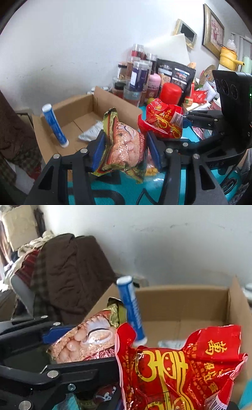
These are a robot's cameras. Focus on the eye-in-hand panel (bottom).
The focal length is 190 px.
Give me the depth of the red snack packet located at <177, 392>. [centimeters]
8.6 centimetres
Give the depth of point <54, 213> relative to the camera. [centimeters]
183.1 centimetres
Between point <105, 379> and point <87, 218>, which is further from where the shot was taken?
point <87, 218>
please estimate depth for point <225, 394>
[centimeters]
6.6 centimetres
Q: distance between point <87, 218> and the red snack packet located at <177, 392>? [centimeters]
133.7 centimetres
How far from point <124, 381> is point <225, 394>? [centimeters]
5.6 centimetres
